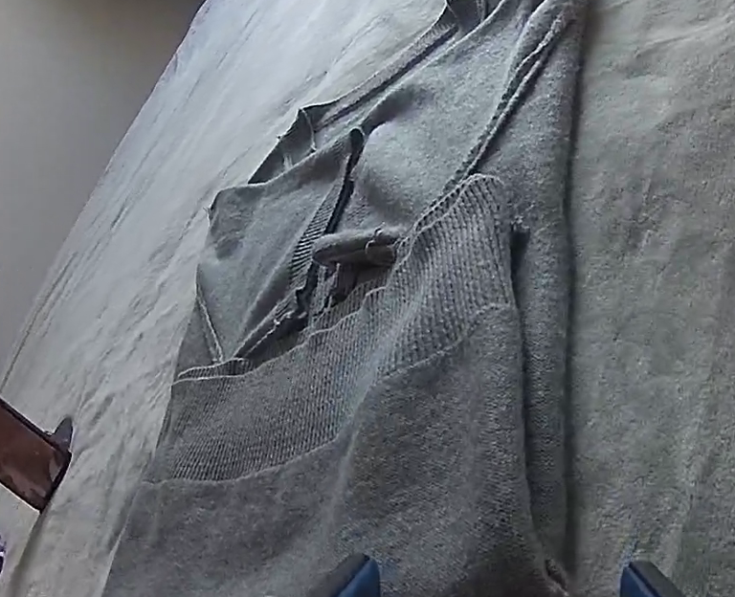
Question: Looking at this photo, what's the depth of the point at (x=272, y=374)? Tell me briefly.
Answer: Depth: 34.4 cm.

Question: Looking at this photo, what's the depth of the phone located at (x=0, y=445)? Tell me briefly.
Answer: Depth: 59.5 cm.

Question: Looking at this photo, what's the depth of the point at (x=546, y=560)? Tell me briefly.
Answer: Depth: 16.9 cm.

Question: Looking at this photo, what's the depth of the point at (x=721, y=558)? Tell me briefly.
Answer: Depth: 14.1 cm.

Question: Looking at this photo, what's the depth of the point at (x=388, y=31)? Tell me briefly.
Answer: Depth: 57.8 cm.

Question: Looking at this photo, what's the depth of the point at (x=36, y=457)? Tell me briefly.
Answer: Depth: 60.3 cm.

